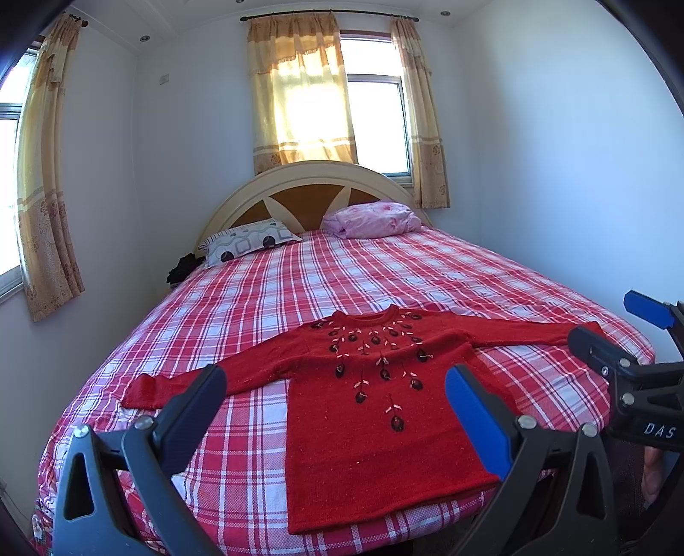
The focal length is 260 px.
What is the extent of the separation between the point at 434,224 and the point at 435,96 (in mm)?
1180

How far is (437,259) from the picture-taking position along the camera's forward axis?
1.05 meters

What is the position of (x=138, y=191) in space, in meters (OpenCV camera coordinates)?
(-1.677, -0.856, 1.658)

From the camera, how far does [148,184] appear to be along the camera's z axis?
1659 millimetres

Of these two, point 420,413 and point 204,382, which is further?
point 420,413

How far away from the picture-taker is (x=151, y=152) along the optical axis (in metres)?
1.56

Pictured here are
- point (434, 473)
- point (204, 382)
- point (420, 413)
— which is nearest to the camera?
point (204, 382)

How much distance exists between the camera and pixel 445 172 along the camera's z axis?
6.109 feet

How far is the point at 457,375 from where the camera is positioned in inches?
3.80

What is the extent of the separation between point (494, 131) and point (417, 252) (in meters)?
1.55

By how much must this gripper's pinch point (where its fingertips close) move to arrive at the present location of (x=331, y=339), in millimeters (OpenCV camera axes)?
(-7, 73, 454)

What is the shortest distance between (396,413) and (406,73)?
2.32 metres

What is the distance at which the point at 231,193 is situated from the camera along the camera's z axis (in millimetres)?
1818

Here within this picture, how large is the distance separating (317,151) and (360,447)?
1.95 meters

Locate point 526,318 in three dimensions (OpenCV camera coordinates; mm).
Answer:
(503, 70, 550)

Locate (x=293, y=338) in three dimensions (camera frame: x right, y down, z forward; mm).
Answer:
(-97, 108, 600)

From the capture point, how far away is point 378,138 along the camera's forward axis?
6.110 ft

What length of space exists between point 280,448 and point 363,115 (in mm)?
2221

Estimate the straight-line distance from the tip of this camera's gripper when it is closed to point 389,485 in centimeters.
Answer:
24.7

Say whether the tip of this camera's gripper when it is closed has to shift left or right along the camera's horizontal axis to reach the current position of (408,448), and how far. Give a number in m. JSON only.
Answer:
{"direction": "right", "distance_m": 0.100}

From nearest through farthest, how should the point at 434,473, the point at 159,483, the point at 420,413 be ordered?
the point at 159,483, the point at 434,473, the point at 420,413

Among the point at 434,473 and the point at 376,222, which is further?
the point at 376,222

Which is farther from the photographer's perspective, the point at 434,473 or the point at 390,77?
the point at 390,77

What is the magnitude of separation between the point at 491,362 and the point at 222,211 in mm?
1941

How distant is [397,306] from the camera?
0.68m

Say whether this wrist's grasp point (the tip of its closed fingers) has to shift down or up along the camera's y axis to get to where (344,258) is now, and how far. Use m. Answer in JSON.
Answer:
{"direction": "up", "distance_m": 0.185}

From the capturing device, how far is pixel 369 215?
61.48 inches
